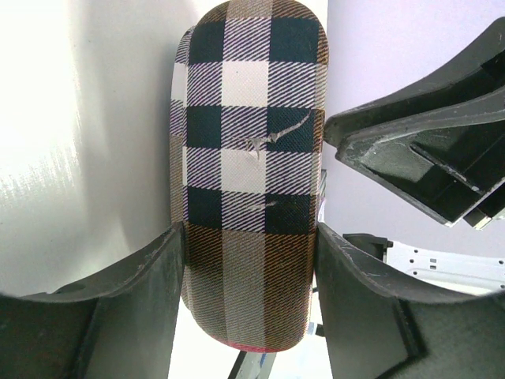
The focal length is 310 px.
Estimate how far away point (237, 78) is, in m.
0.119
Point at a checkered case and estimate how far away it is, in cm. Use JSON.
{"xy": [248, 181], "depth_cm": 12.6}
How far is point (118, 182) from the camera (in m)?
0.130
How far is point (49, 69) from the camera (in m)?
0.094
